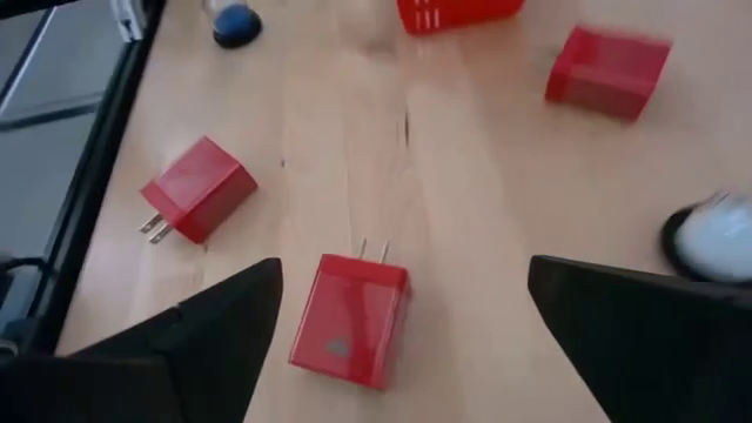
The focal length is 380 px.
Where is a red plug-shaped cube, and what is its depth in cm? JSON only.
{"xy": [350, 317], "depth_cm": 17.7}
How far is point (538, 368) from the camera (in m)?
0.18
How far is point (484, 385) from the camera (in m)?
0.18
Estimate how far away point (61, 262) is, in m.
0.26
